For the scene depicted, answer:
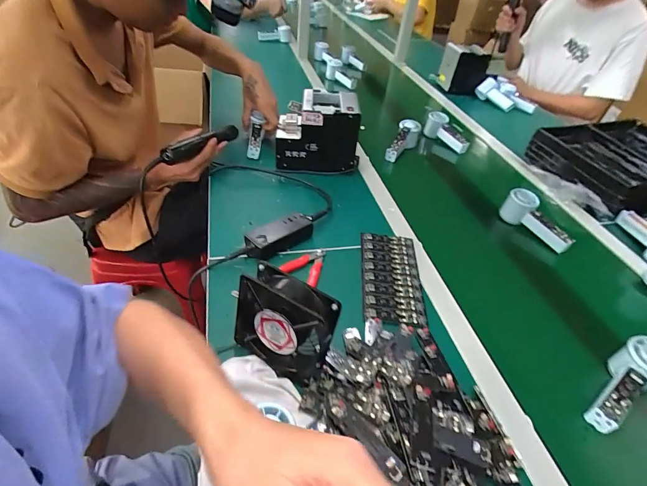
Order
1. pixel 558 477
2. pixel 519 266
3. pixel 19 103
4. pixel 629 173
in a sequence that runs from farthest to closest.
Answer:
pixel 629 173 > pixel 519 266 > pixel 19 103 > pixel 558 477

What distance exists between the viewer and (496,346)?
2.791 ft

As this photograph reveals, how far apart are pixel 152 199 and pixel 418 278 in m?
0.701

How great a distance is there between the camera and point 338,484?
0.178 meters

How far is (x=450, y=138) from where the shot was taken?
98.9cm

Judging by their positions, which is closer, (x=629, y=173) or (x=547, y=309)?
(x=547, y=309)

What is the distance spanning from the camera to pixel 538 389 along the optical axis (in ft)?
2.622

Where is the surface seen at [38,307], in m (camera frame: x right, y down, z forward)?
(-0.208, 0.047, 0.253)

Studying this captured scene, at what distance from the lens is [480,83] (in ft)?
4.342

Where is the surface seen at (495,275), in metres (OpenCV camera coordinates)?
(0.419, 0.080, 0.847)

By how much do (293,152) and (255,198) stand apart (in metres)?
0.143

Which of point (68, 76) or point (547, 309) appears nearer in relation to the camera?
point (68, 76)

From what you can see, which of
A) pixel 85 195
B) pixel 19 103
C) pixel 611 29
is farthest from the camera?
pixel 611 29

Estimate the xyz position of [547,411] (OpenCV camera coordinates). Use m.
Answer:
(0.492, 0.369, 0.763)

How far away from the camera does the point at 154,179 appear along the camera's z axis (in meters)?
0.793

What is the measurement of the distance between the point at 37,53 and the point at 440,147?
37.44 inches

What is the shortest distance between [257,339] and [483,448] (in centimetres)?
27.9

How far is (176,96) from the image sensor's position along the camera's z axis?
1204mm

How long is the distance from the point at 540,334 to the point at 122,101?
1029mm

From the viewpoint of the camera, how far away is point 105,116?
67.5 cm

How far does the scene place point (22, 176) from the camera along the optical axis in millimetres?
605

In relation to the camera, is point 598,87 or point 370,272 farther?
point 598,87

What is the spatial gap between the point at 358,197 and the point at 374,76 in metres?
1.825
